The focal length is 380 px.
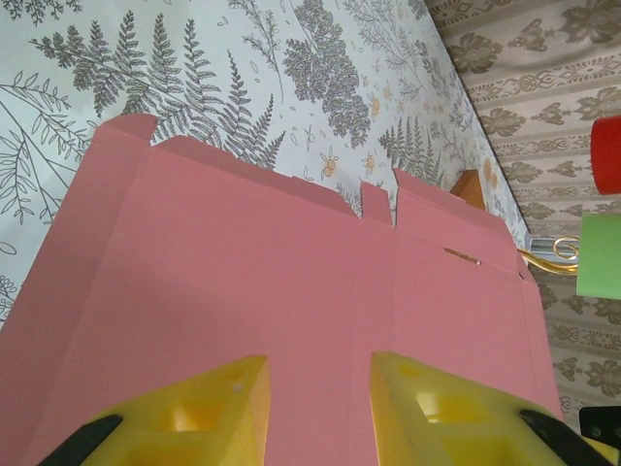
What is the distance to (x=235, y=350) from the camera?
17.1 cm

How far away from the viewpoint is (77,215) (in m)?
0.166

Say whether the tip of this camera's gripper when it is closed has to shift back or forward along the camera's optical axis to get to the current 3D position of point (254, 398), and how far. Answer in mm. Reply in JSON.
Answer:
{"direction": "back", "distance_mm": 17}

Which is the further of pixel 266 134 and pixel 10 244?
pixel 266 134

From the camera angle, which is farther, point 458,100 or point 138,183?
point 458,100

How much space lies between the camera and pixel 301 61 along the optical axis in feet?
0.987

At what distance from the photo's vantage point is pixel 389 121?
15.79 inches

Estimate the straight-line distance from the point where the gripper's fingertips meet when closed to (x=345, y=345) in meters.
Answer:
0.114

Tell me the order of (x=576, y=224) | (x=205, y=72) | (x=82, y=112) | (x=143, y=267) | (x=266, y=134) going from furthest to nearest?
(x=576, y=224), (x=266, y=134), (x=205, y=72), (x=82, y=112), (x=143, y=267)

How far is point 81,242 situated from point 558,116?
0.628 meters

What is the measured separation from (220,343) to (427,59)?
1.409ft

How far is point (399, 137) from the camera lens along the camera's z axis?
1.364ft

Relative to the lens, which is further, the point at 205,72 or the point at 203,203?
the point at 205,72

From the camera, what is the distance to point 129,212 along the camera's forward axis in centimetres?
17.1

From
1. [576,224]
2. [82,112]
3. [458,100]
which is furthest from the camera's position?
[576,224]

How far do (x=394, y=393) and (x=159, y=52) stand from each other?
225 mm

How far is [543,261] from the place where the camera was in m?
0.445

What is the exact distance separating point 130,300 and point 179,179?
6.5 cm

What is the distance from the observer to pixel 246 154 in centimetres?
26.6

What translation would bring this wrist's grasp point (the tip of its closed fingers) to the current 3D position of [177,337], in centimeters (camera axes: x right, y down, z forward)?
(-6.0, 1.0, 6.7)

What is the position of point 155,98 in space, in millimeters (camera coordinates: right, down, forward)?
(-91, -78, 217)

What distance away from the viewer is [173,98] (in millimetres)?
225

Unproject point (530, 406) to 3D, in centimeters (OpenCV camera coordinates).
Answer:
(3.7, 3.0, 6.5)

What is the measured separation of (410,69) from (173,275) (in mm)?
375

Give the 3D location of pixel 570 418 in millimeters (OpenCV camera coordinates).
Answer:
(493, 356, 720)

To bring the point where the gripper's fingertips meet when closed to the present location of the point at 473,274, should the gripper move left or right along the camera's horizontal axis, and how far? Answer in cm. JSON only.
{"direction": "right", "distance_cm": 11.4}

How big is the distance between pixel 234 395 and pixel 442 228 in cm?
23.3
